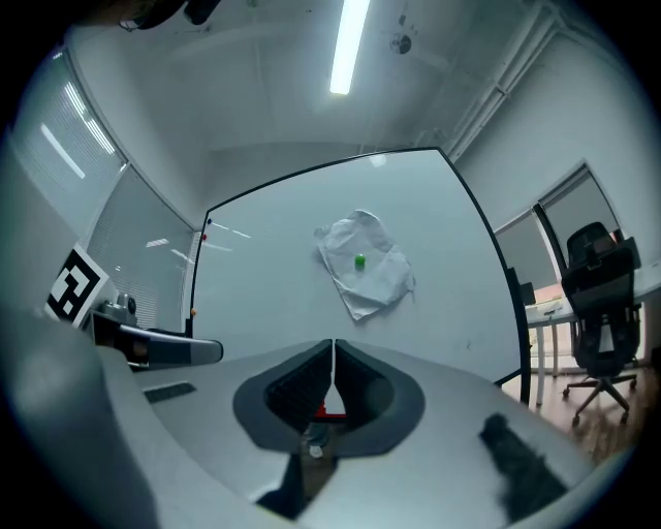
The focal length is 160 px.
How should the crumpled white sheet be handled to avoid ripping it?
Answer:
Grip it lightly and pull slowly.
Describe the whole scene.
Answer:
A gripper is facing a large white board with a dark frame, and a wrinkled white sheet with a small green object on it is in the middle. The room has pale walls, a lit ceiling light and windows with blinds. A black office chair stands by a desk on the right.
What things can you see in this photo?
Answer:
There is a white board, a wrinkled sheet, a small green object, an office chair, a desk, a ceiling light, window blinds, a black-and-white marker and a gripper.
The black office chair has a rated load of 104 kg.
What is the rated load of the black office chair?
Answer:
104 kg
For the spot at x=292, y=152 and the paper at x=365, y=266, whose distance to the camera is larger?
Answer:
spot at x=292, y=152
